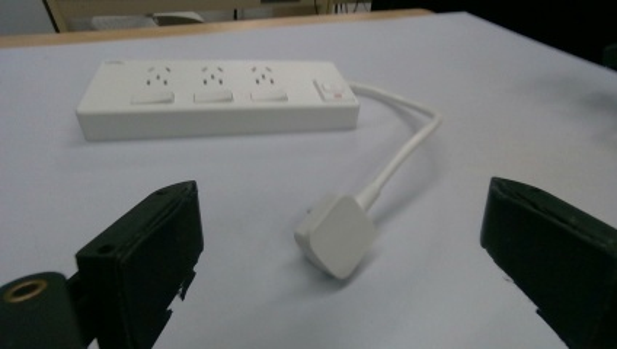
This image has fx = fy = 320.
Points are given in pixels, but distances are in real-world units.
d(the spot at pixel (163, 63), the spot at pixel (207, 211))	16 centimeters
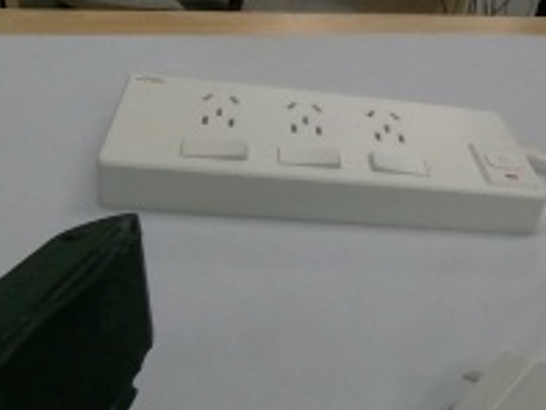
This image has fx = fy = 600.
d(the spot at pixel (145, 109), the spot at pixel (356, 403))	18 centimeters
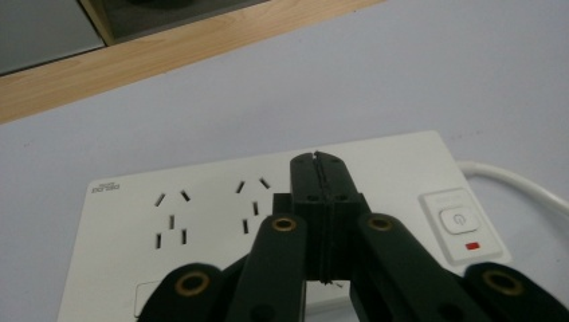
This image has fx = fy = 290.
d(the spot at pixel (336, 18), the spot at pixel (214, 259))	26 centimeters
